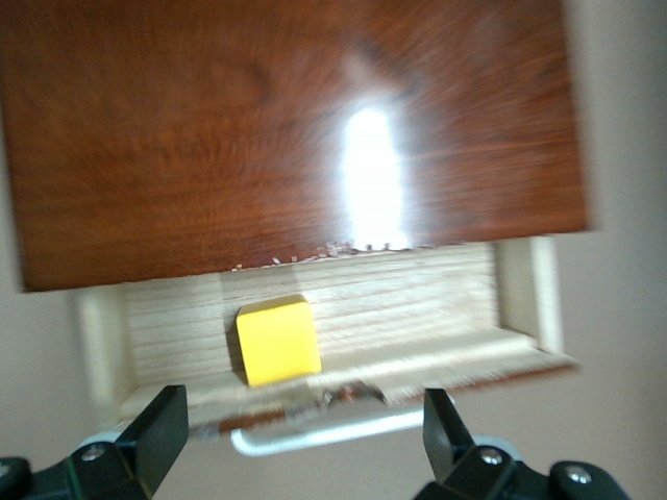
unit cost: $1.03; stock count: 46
1. Next, the distance between the spot at pixel (526, 18) and the block at (277, 339). I need it in centimeters. A rough figure will do.
27
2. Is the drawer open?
Yes, the drawer is open.
3. depth of the handle at (323, 432)
I need it in centimeters. A rough figure will do.
29
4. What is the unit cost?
The unit cost is $1.03.
5. Can you tell if the block at (277, 339) is more than 50 centimeters away from the camera? Answer yes or no.
No.
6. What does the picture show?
A robot gripper is in front of an open drawer with a yellow block inside, beneath a glossy brown wooden top.
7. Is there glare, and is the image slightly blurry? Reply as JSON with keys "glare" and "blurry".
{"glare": true, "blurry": true}
